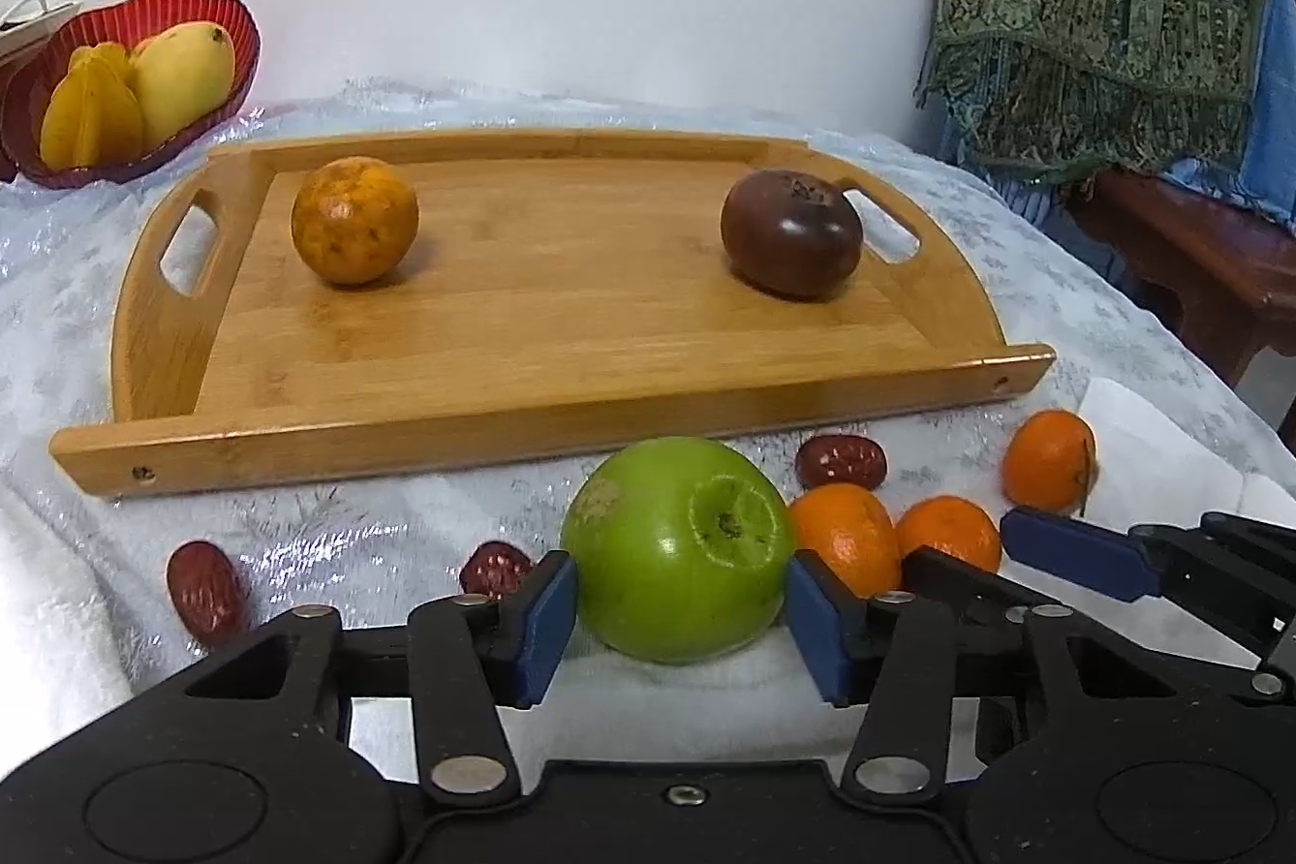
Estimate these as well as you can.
Q1. If someone dragged the orange located at (836,521) to the dark purple round fruit located at (793,236), would that drag bring the object closer to the camera or farther from it?
A1. farther

Q2. If the robot picked up the wooden tray located at (568,306), would it need to carry it left or right to reach the orange located at (836,521)?
A2. right

Q3. Given a 4 cm finger opening, is the dark purple round fruit located at (793,236) too wide? Answer yes or no.
A3. yes

Q4. camera fixed. does the red bowl located at (158,9) move left or right to get centred horizontally?
A4. right

